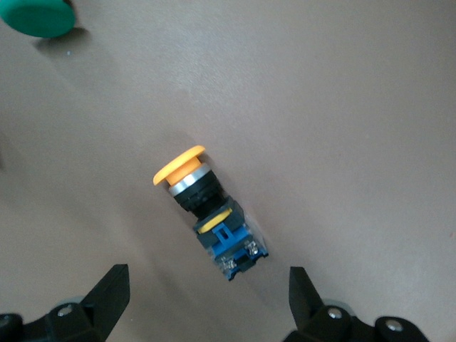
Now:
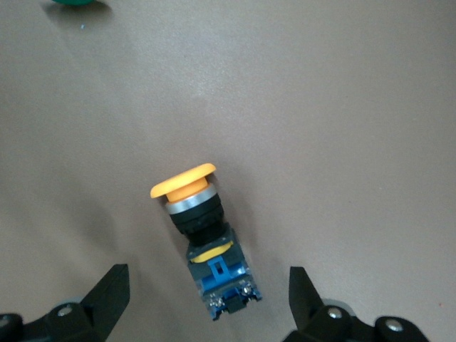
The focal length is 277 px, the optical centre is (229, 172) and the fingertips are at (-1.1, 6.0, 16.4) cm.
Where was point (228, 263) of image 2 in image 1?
[231, 228]
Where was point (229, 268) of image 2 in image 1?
[233, 232]
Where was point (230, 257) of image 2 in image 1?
[231, 222]
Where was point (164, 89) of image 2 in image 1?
[149, 90]
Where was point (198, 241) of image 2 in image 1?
[202, 214]
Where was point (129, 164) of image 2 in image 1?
[132, 162]
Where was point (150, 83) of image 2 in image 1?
[136, 88]
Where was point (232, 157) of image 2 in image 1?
[221, 136]
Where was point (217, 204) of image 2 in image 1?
[212, 179]
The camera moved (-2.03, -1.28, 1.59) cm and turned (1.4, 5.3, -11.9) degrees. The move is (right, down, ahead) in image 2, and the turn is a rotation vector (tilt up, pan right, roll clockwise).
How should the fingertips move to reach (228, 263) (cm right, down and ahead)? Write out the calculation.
Match in image 1: (231, 228)
Lens distortion: small
With the camera's turn undone = (231, 228) rotated by (-1.4, -5.3, 11.9) degrees = (193, 232)
Parallax in x = 193 - 228 = -35 px
Pixels from centre = 193 - 229 = -36 px
Depth = (focal length × move right - pixels from centre × move ahead) / parallax = (277 × (-2.03) - (-36) × 1.59) / (-35) = (-562.31 - (-57.24)) / (-35) = -505.07 / (-35) = 14.4 cm
Right of the camera = (x - centre x) × depth / focal length = (228 - 229) × 14.4 / 277 = -0.1 cm
Down from the camera = (y - centre y) × depth / focal length = (263 - 172) × 14.4 / 277 = 4.7 cm
From the fingertips = (right, down, depth) - fingertips = (-0.1, 4.7, 14.4) - (-1.1, 6.0, 16.4) = (1.0, -1.3, -2.0) cm
Between the fingers? maybe
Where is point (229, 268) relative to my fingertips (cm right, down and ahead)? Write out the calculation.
Match in image 1: (233, 232)
Lens distortion: small
With the camera's turn undone = (233, 232) rotated by (-1.4, -5.3, 11.9) degrees = (194, 236)
Parallax in x = 194 - 229 = -35 px
Pixels from centre = 194 - 229 = -35 px
Depth = (focal length × move right - pixels from centre × move ahead) / parallax = (277 × (-2.03) - (-35) × 1.59) / (-35) = (-562.31 - (-55.65)) / (-35) = -506.66 / (-35) = 14.5 cm
Right of the camera = (x - centre x) × depth / focal length = (229 - 229) × 14.5 / 277 = 0.0 cm
Down from the camera = (y - centre y) × depth / focal length = (268 - 172) × 14.5 / 277 = 5.0 cm
From the fingertips = (right, down, depth) - fingertips = (0.0, 5.0, 14.5) - (-1.1, 6.0, 16.4) = (1.1, -1.0, -1.9) cm
Between the fingers? maybe
